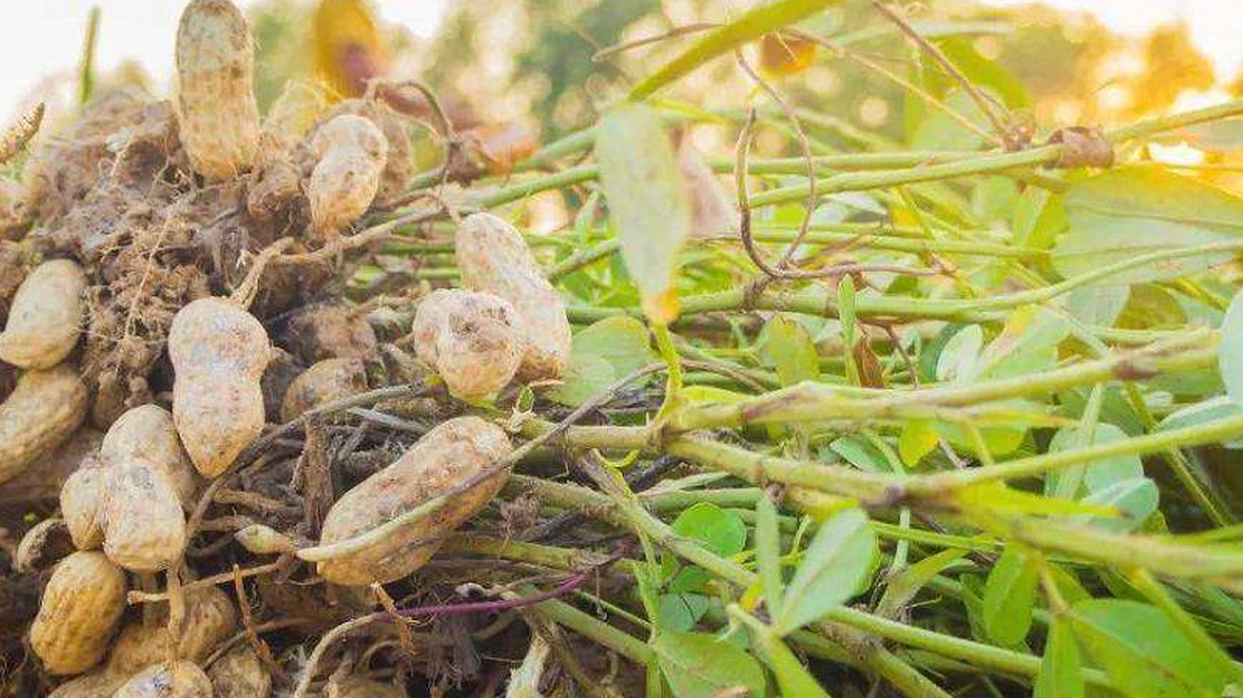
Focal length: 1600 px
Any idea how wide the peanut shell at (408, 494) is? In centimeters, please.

1.5 cm

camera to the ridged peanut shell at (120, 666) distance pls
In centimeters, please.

28.2 cm

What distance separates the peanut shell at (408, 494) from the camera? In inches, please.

10.1 in

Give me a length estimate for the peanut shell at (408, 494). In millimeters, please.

37 mm

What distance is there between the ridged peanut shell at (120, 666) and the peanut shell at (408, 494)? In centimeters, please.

6.7 cm

